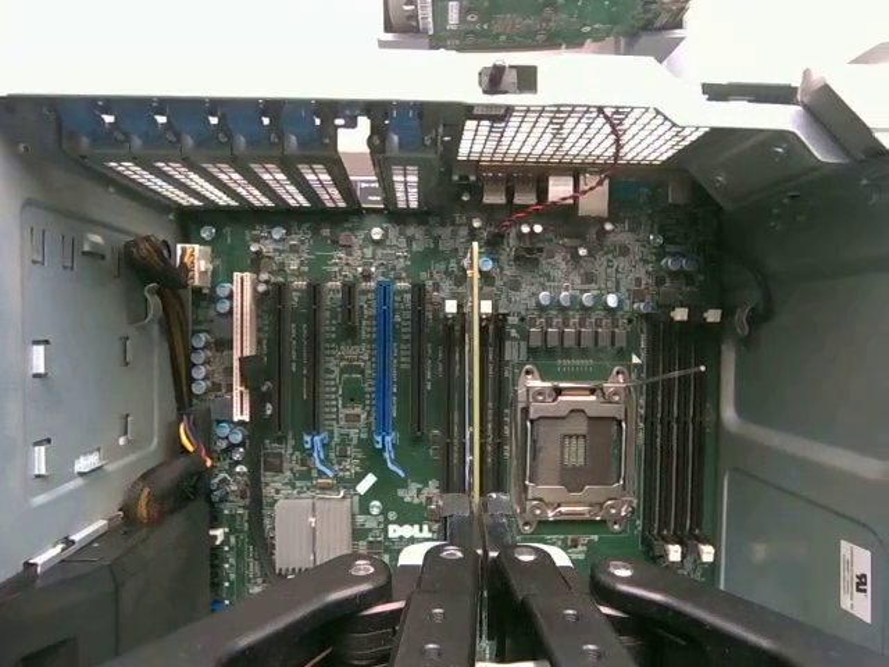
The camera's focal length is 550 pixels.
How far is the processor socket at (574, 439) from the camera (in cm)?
33.3
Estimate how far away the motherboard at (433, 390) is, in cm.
33.6
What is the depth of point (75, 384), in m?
0.23
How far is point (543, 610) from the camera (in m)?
0.09
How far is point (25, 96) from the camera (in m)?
0.17
